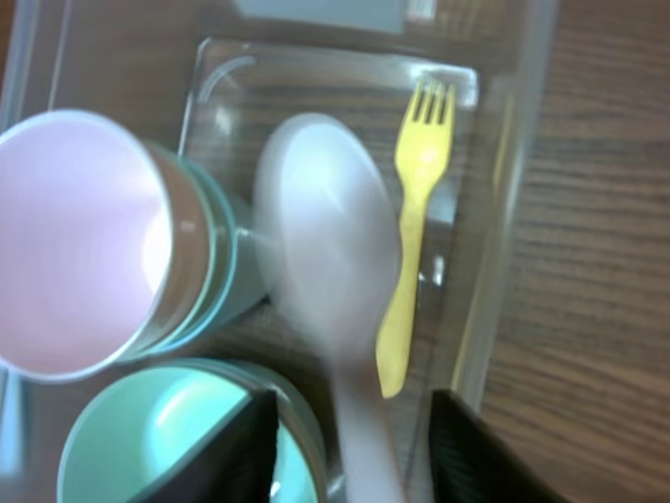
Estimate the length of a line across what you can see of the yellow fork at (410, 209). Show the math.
Real span ≈ 15.0 cm
Edges: (378, 373), (436, 82)
Span in the image = sqrt((436 - 378)^2 + (373 - 82)^2) = 297 px
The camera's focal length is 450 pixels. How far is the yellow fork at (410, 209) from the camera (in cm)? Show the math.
Distance = focal length * real span / span in the image = 450 * 15.0 / 297 = 22.7 cm
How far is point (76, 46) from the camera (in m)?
0.274
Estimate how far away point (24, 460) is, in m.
0.280
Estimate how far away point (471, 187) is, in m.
0.231
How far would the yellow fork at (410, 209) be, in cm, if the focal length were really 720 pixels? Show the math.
Distance = focal length * real span / span in the image = 720 * 15.0 / 297 = 36.4 cm
